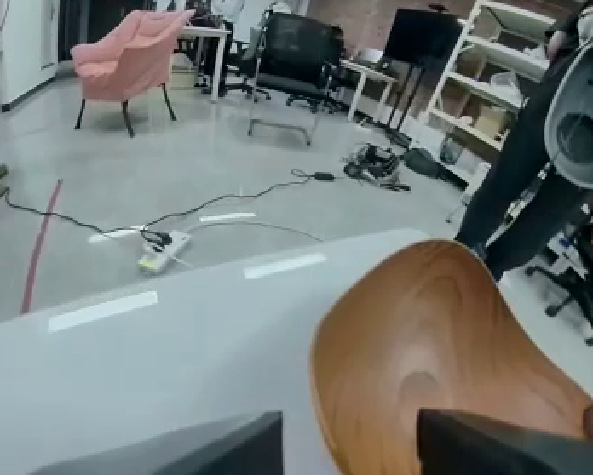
The depth of the spot at pixel [312, 92] is 1.76 meters.
The spot at pixel [500, 109] sits 1.79 meters from the camera.
Between the spot at pixel [571, 293] and the spot at pixel [300, 147], the one that comes first in depth is the spot at pixel [571, 293].
From the lens, the spot at pixel [414, 131] is about 3.11 meters away.
